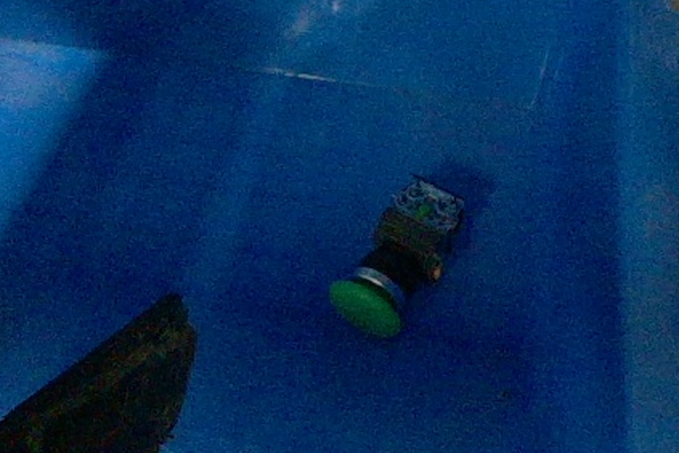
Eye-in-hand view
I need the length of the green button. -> Approx. 1.5in
